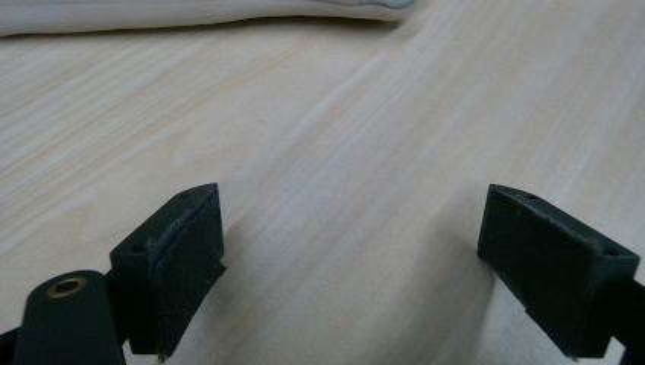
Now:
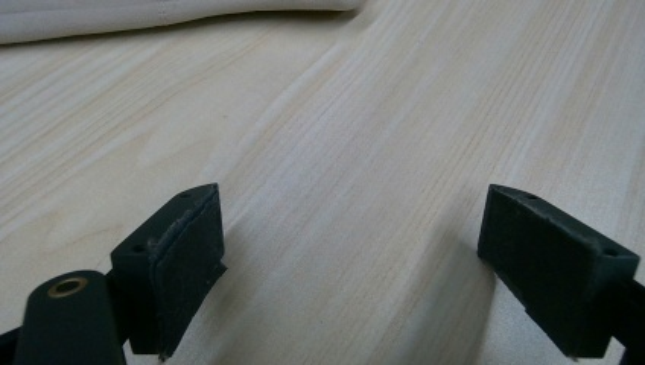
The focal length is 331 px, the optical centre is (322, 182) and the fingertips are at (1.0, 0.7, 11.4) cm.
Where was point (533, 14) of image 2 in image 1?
[587, 35]
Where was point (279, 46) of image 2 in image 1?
[319, 53]
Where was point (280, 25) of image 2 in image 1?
[322, 31]
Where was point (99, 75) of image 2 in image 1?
[140, 70]
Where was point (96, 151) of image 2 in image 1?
[133, 146]
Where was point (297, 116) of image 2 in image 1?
[334, 126]
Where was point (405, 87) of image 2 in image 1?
[447, 104]
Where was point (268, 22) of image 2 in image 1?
[310, 27]
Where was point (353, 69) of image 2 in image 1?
[394, 81]
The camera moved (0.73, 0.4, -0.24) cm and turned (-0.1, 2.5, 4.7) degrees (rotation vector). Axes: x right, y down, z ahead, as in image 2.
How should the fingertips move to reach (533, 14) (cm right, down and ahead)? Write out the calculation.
In image 1: (587, 35)
Lens distortion: small
Without the rotation = (587, 35) rotated by (0.1, -2.5, -4.7) degrees = (552, 19)
Shift in x = 552 - 533 = 19 px
Pixels from centre = 552 - 322 = 230 px
Depth = (focal length * move right - pixels from centre * move ahead) / shift = (331 * 0.73 - 230 * (-0.24)) / 19 = (241.63 - (-55.2)) / 19 = 296.83 / 19 = 15.6 cm
Right of the camera = (x - centre x) * depth / focal length = (533 - 322) * 15.6 / 331 = 9.9 cm
Down from the camera = (y - centre y) * depth / focal length = (14 - 182) * 15.6 / 331 = -7.9 cm
From the fingertips = (right, down, depth) - fingertips = (9.9, -7.9, 15.6) - (1.0, 0.7, 11.4) = (8.9, -8.6, 4.2) cm
If I closed now, would that point be between the fingertips? no
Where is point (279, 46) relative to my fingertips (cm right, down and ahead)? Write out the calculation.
In image 1: (319, 53)
Lens distortion: small
Without the rotation = (319, 53) rotated by (0.1, -2.5, -4.7) degrees = (294, 53)
Shift in x = 294 - 279 = 15 px
Pixels from centre = 294 - 322 = -28 px
Depth = (focal length * move right - pixels from centre * move ahead) / shift = (331 * 0.73 - (-28) * (-0.24)) / 15 = (241.63 - 6.72) / 15 = 234.91 / 15 = 15.7 cm
Right of the camera = (x - centre x) * depth / focal length = (279 - 322) * 15.7 / 331 = -2.0 cm
Down from the camera = (y - centre y) * depth / focal length = (46 - 182) * 15.7 / 331 = -6.5 cm
From the fingertips = (right, down, depth) - fingertips = (-2.0, -6.5, 15.7) - (1.0, 0.7, 11.4) = (-3.0, -7.2, 4.3) cm
If I closed now, would that point be between the fingertips? no
